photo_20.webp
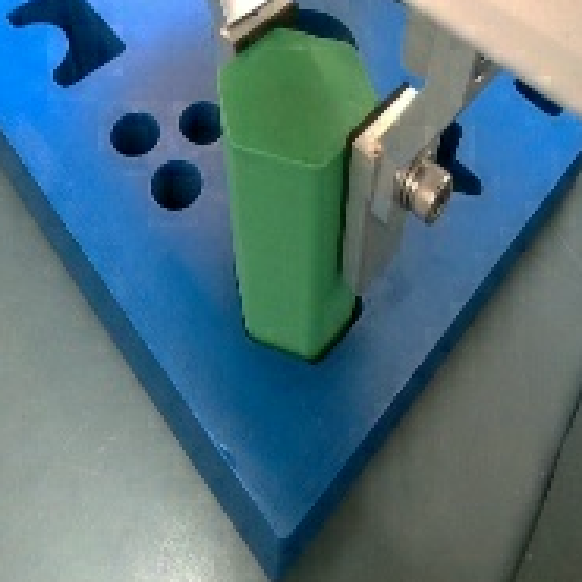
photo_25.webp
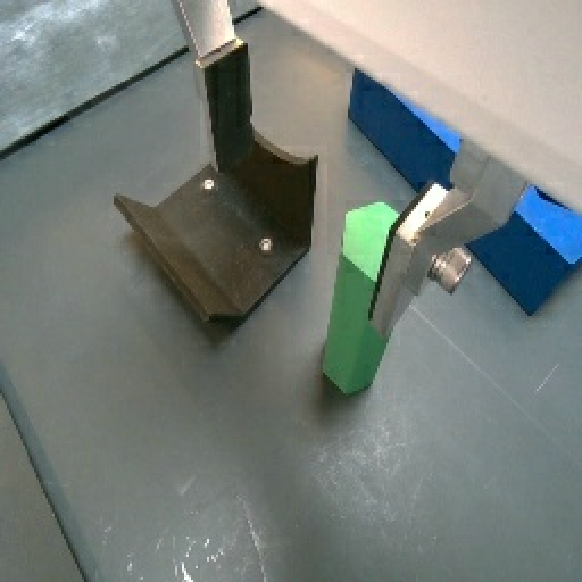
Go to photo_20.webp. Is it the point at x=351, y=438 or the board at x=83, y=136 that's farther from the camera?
It would be the board at x=83, y=136.
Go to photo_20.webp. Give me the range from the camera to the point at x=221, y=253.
17.0 centimeters.
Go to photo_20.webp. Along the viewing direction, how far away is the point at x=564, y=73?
Close to 6.6 centimeters.
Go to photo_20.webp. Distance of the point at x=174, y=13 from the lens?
23.0 centimeters from the camera.
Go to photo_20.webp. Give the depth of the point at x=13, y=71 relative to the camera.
Roughly 20.8 centimeters from the viewpoint.
